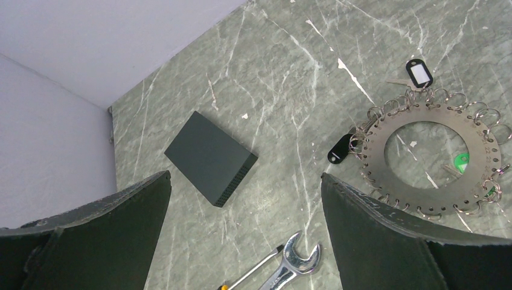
Query: If this camera image were flipped horizontally twice, which side of the black tag at column 339, row 148 would the green tag at column 460, row 162 be on: left or right?
Options: right | left
Result: right
Query: If you spun the picture half a turn, which of the black tag at column 339, row 148 or the thin screwdriver shaft at column 262, row 262 would sit higher in the frame?
Options: the thin screwdriver shaft | the black tag
Result: the thin screwdriver shaft
Query: After applying np.flipud to the image, which would appear higher, the wrench at column 296, row 263 or the green tag at column 460, row 162?
Options: the green tag | the wrench
Result: the wrench
Query: If the green tag at column 460, row 162 stays put and the black tag at column 339, row 148 is nudged so they touch, which way is the black tag at column 339, row 148 nudged, right or left, as the camera sees it?
Options: left | right
Result: right
Query: Suppose the frame gets spun around a half turn. Would the white-windowed tag at column 418, row 71 then be to the right or left of the wrench at column 296, row 263?
Options: right | left
Result: left
